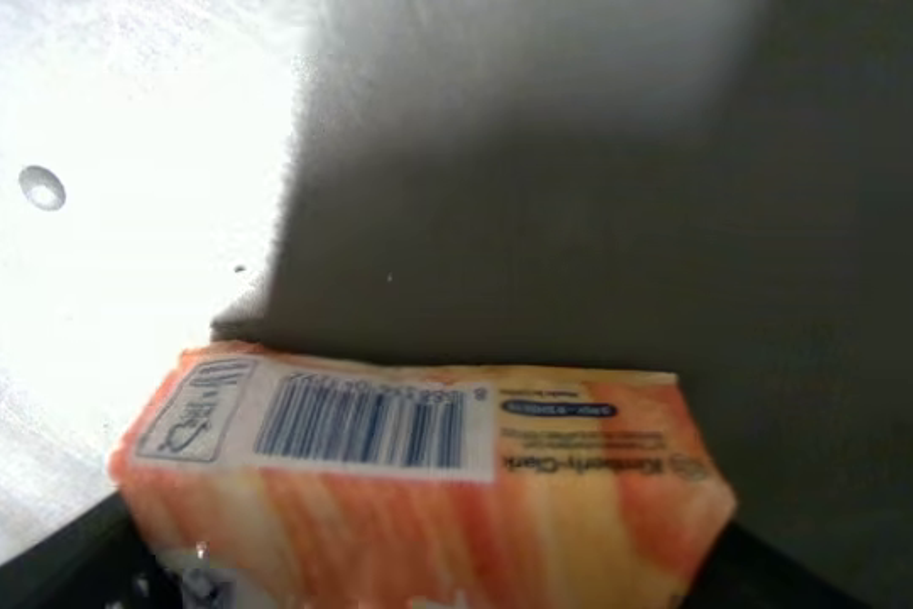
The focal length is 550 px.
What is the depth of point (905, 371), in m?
0.07
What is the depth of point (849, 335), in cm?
7.0
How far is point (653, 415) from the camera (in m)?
0.07
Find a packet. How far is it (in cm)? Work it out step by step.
Pixel: (337, 482)
Endpoints: (112, 475), (719, 475)
Apparent size = 719 - 112 = 607 px
Actual size ≈ 6.9 cm
Distance = focal length * actual size / apparent size = 550 * 6.9 / 607 = 6.3 cm
